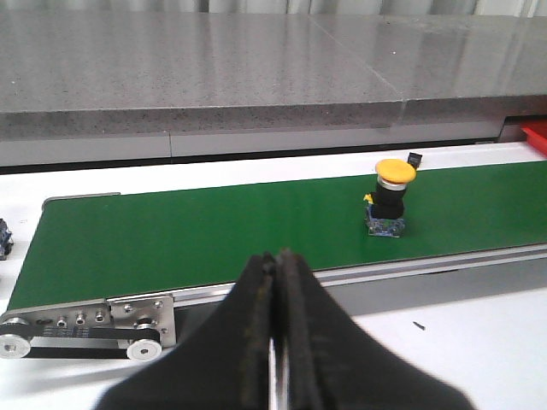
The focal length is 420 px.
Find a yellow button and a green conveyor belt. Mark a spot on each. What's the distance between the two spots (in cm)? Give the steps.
Yellow button: pixel (396, 171), depth ≈ 41.3 cm
Green conveyor belt: pixel (105, 247), depth ≈ 39.6 cm
Gap across the image ≈ 28.7 cm
Depth gap = 41.3 - 39.6 = 1.7 cm
Total distance = √(gap across the image² + depth gap²) = √(28.7² + 1.7²) = 28.8 cm
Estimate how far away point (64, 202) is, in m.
0.447
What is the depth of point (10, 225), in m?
0.518
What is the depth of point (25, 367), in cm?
36.3
